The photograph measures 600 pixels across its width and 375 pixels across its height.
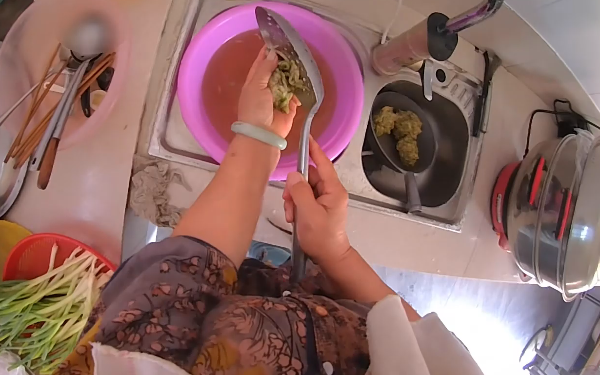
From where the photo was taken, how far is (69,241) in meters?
0.451

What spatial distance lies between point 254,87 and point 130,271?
26.7 centimetres

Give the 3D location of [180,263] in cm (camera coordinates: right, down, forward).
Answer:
(-11.9, 7.9, 28.1)

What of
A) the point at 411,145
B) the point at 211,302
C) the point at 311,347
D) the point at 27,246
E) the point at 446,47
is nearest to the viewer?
the point at 311,347

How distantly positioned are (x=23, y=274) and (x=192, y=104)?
1.761 ft

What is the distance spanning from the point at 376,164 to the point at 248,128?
437mm

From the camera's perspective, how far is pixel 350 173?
1.946 ft

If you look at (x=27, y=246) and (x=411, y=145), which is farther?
(x=411, y=145)

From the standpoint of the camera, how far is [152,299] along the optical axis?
21.6cm

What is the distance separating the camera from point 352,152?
1.921 ft

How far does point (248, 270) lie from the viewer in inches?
16.03

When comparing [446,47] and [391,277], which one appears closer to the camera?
[446,47]

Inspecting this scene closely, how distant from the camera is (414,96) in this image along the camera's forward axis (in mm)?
686

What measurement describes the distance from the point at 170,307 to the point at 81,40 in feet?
1.648

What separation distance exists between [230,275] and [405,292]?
1.341 metres

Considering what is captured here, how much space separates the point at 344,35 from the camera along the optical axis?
0.549 metres

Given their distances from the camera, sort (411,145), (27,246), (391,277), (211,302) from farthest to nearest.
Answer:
(391,277)
(411,145)
(27,246)
(211,302)

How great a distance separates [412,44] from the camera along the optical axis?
0.421 meters

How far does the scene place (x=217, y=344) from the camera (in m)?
0.200

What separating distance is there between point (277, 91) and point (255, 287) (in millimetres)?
259

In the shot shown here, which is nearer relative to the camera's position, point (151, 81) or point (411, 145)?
point (151, 81)

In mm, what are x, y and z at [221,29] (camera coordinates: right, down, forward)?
(-138, -300, 496)

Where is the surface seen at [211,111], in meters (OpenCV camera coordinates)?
(-0.175, -0.152, 0.569)
